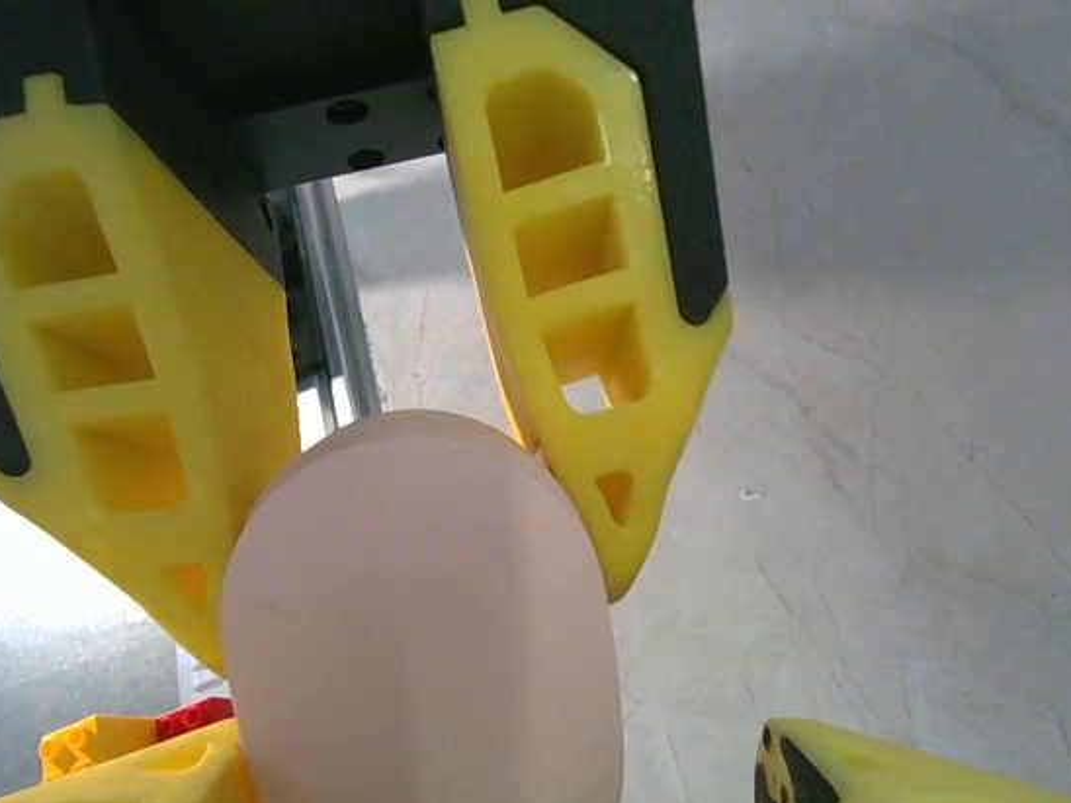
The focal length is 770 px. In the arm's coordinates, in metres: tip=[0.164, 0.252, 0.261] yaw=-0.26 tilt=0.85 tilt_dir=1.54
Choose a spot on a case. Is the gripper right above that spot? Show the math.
Case: pixel (425, 684)
Spot straight below the gripper: (523, 761)
Offset right in the image ≈ -0.004 m
Offset up in the image ≈ 0.007 m
Image right, in the arm's axes = (cos(yaw), sin(yaw)) = (cos(-0.26), sin(-0.26)) = (0.966, -0.257)
Image up, in the arm's axes = (-sin(yaw), cos(yaw)) = (0.257, 0.966)
Move = offset right × image right + offset up × image up = -0.004 × (0.966, -0.257) + 0.007 × (0.257, 0.966) = (-0.002, 0.008) m
Goal = tip + move = (0.164, 0.252) + (-0.002, 0.008) = (0.162, 0.260) m
Distance to move = √((-0.002)² + 0.008²) = 0.008 m
Lined up (within 0.02 m)? 0.008 < 0.02, so yes
